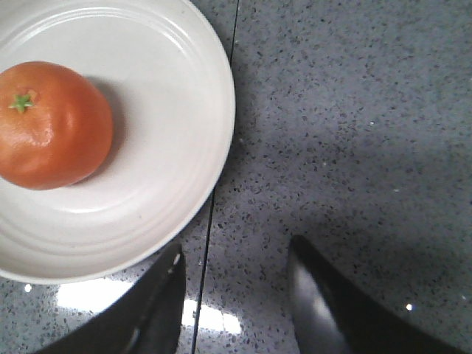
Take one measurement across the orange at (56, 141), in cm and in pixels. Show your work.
Physical size: about 6.8 cm
Endpoints: (56, 64), (56, 186)
Apparent size = 186 - 64 = 122 px
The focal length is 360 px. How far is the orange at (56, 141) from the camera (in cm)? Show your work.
Distance from the camera = focal length * physical size / apparent size = 360 * 6.8 / 122 = 20.1 cm
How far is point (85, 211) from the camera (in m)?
0.23
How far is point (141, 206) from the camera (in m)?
0.23
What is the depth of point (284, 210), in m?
0.23
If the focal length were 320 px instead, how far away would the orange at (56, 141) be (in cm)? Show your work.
Distance from the camera = focal length * physical size / apparent size = 320 * 6.8 / 122 = 17.8 cm
